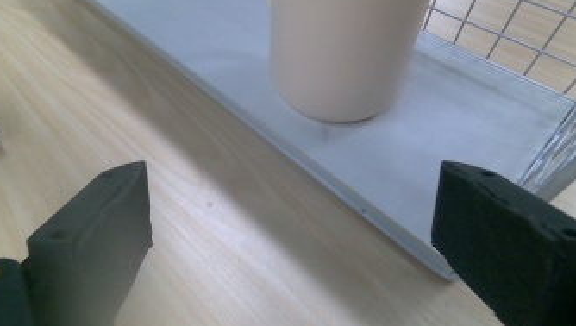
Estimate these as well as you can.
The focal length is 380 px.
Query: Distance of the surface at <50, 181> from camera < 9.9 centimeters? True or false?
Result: False.
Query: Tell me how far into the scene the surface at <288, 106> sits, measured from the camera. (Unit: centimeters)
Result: The camera is 23.7 centimeters from the surface at <288, 106>.
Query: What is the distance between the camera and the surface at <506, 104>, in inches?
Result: Close to 9.7 inches.
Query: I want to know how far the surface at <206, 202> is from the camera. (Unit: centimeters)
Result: Its depth is about 21.2 centimeters.
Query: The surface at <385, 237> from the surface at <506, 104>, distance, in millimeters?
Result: About 122 millimeters apart.
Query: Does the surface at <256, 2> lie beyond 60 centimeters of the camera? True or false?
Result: False.
